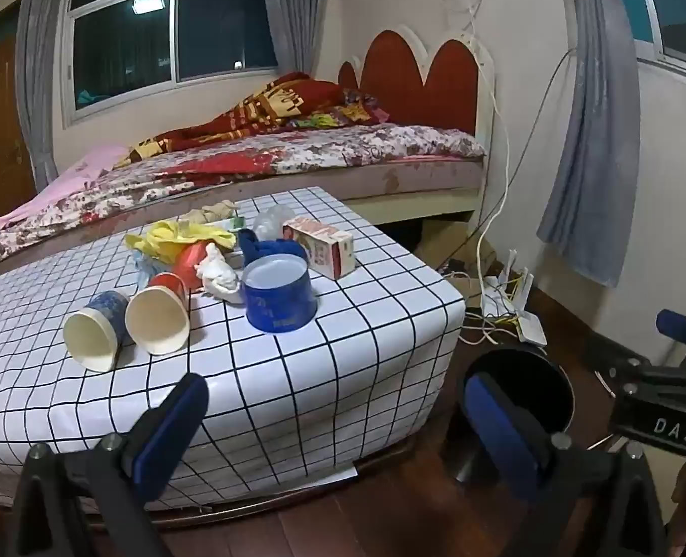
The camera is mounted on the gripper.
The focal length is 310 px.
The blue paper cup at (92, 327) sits 22.9 centimetres from the camera.
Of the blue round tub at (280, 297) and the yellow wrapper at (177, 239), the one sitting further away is the yellow wrapper.
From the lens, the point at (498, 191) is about 106.2 centimetres away.
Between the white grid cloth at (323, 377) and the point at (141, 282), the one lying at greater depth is the point at (141, 282).
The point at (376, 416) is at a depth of 37.4 centimetres.
